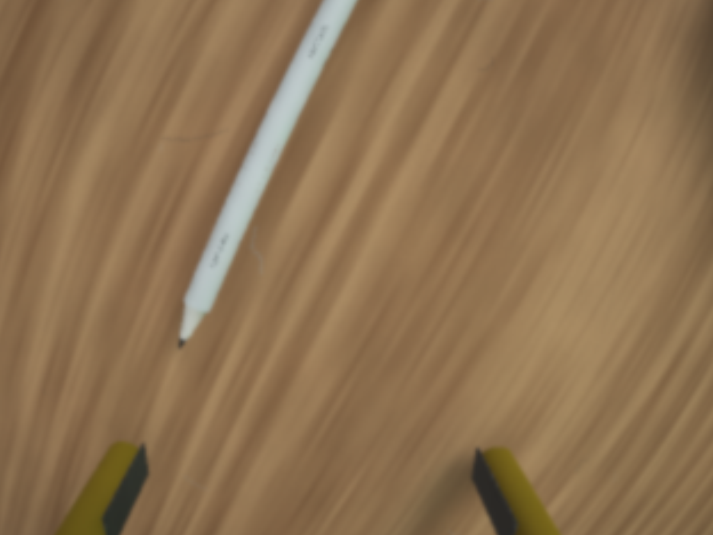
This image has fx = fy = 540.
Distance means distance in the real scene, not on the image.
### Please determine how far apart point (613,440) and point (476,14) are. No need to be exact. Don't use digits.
one hundred forty-two millimetres

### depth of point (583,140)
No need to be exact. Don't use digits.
one hundred forty-three millimetres

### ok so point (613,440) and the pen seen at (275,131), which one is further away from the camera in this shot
point (613,440)

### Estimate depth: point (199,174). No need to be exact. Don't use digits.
one hundred thirty-seven millimetres

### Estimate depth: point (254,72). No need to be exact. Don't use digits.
one hundred thirty-three millimetres

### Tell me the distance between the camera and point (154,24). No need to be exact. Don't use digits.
one hundred twenty-eight millimetres

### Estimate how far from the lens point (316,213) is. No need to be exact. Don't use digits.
one hundred forty-two millimetres

